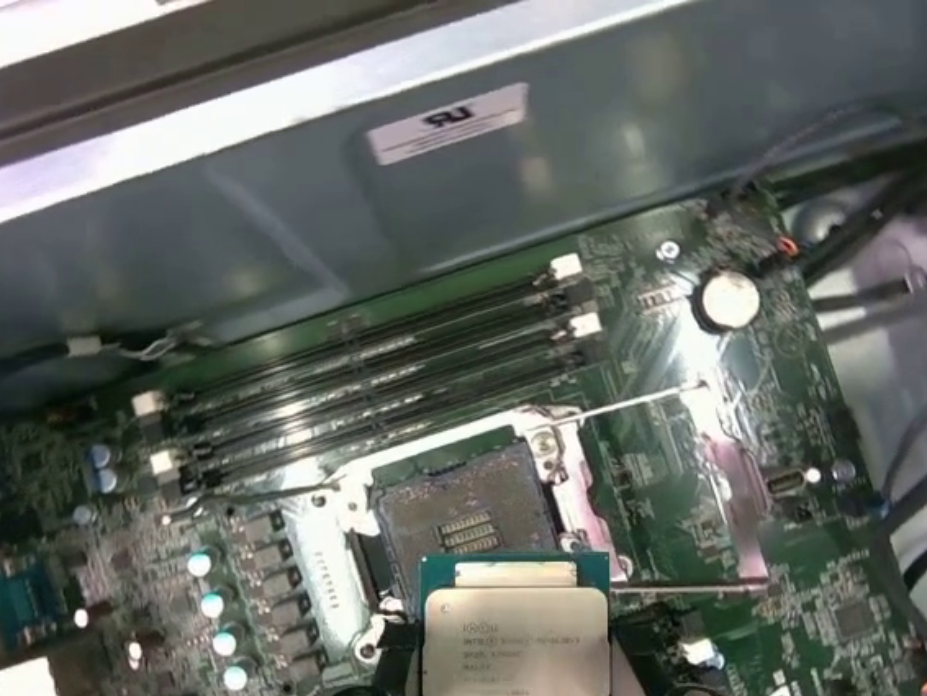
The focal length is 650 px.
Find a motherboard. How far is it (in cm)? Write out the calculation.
Pixel: (623, 393)
Endpoints: (11, 651), (859, 451)
Size in the image = sqrt((859 - 11)^2 + (651 - 451)^2) = 871 px
Actual size ≈ 30.6 cm
Depth = focal length * actual size / size in the image = 650 * 30.6 / 871 = 22.8 cm
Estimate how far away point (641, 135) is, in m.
0.162
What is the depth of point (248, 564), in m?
0.232
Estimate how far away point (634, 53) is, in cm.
11.7
